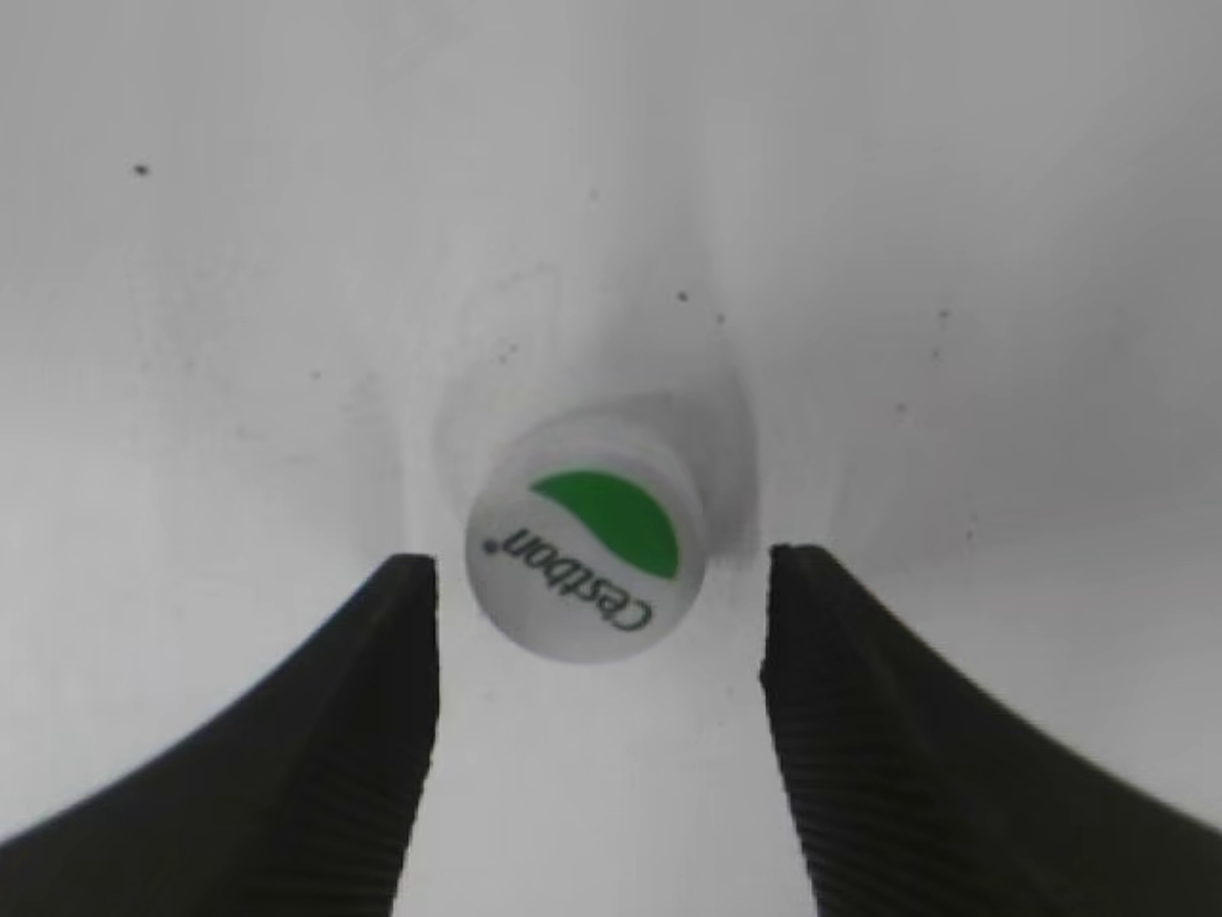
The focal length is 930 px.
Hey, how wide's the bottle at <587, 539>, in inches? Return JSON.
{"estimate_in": 1.2}
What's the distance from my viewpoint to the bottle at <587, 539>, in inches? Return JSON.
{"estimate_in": 4.4}
